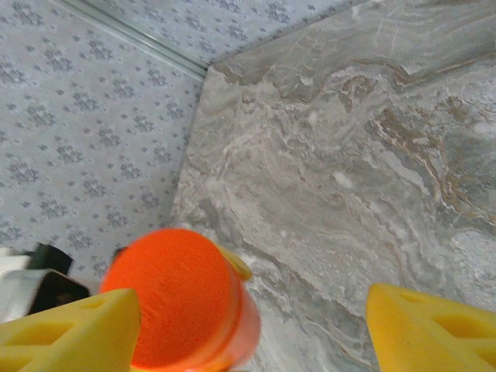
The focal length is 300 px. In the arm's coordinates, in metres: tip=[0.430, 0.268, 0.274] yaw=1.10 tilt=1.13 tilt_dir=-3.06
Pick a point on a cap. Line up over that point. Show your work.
Cap: at (174, 294)
Spot straight below the gripper: (482, 314)
Gap right in the image: about -0.029 m
Gap up in the image: about 0.003 m
Image right, in the arm's axes = (cos(yaw), sin(yaw)) = (cos(1.10), sin(1.10)) = (0.454, 0.891)
Image up, in the arm's axes = (-sin(yaw), cos(yaw)) = (-0.891, 0.454)
Move = gap right * image right + gap up * image up = -0.029 * (0.454, 0.891) + 0.003 * (-0.891, 0.454) = (-0.016, -0.024) m
Target = tip + move = (0.430, 0.268) + (-0.016, -0.024) = (0.414, 0.244) m
Length of the move = sqrt((-0.016)^2 + (-0.024)^2) = 0.029 m
Lined up to begin with (within 0.02 m)? 0.029 >= 0.02, so no
